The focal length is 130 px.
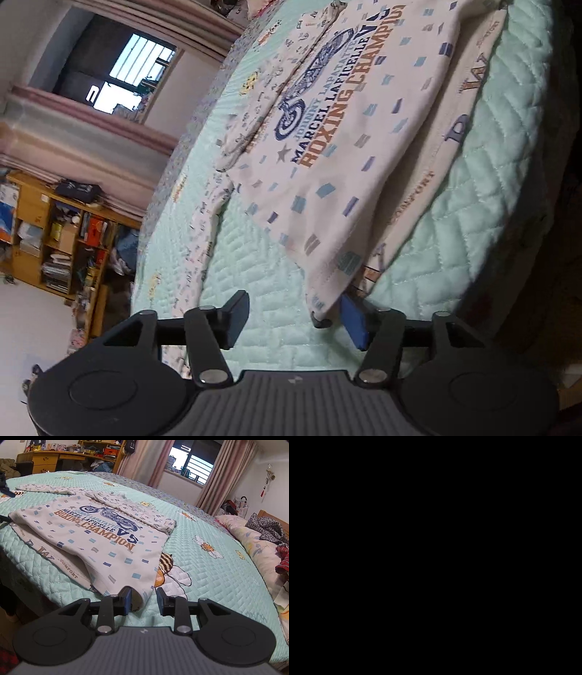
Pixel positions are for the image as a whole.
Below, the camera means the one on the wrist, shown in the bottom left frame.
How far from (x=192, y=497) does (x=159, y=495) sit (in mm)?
1523

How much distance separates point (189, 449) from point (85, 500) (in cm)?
336.8

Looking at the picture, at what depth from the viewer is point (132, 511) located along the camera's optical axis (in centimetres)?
46.2

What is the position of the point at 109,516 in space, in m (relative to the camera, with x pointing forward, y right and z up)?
(0.354, -0.098, 0.112)

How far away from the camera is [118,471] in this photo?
2.15m

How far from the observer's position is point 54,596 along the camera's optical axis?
0.469 ft

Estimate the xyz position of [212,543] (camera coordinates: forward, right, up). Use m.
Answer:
(0.540, 0.298, 0.060)

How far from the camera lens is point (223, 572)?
13.76 inches

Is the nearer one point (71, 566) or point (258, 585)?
point (71, 566)

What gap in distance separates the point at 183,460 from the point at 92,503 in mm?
3211

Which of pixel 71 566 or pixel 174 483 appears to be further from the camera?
pixel 174 483

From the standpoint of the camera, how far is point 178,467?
248.1 centimetres

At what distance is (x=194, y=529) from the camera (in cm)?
61.6

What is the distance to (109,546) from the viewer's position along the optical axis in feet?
0.82

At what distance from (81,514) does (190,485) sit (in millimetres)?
2521

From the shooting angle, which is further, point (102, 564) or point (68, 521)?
point (68, 521)

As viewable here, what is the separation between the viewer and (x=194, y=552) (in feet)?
1.24
